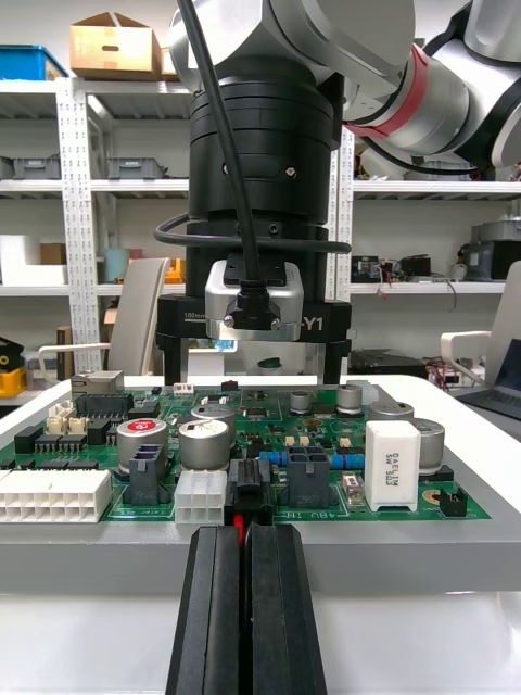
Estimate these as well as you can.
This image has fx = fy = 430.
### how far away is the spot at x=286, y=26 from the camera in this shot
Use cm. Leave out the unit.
23.1

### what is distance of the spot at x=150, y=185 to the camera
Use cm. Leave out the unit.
226.5

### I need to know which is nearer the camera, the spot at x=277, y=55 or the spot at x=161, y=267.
spot at x=277, y=55

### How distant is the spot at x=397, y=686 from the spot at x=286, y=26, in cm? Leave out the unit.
29.6

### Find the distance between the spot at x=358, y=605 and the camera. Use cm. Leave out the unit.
12.3

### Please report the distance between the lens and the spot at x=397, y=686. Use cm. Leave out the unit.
12.2

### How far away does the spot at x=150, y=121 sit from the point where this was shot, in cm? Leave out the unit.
264.7

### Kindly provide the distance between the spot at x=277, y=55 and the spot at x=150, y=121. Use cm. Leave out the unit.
278.9

